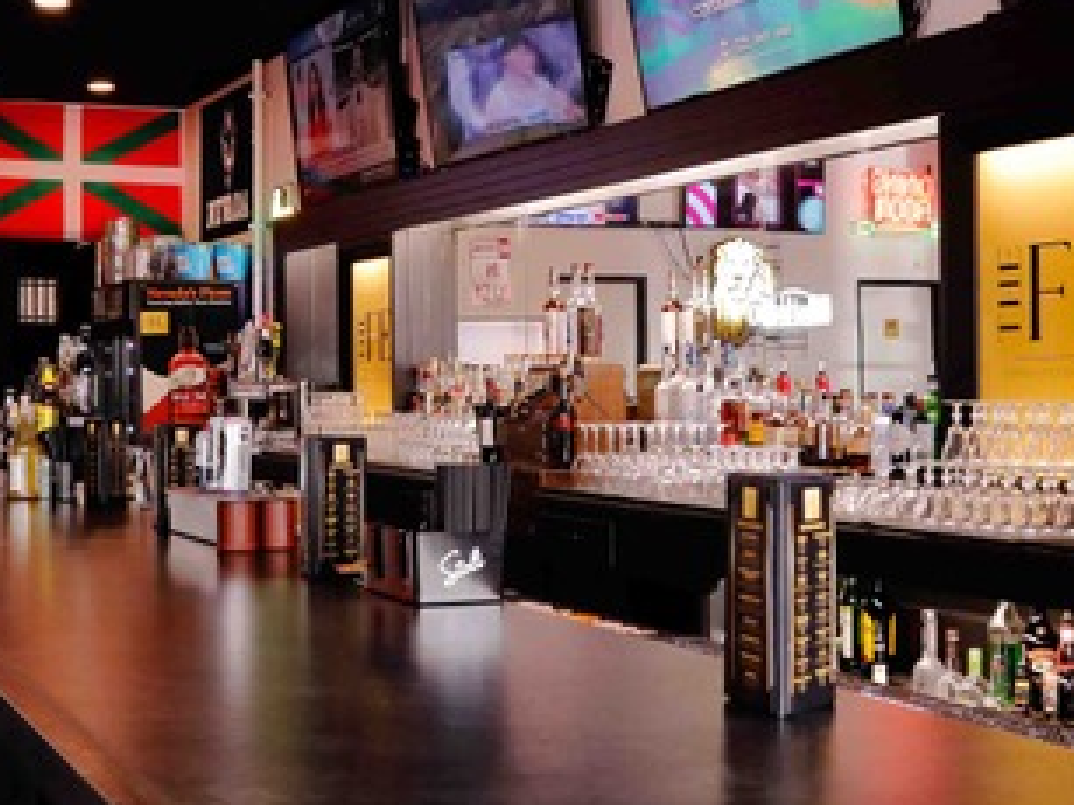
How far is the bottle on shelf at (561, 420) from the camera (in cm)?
627.7
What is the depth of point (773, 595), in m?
1.907
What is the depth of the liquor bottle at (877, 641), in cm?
480.5
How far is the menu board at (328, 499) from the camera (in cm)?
327.9
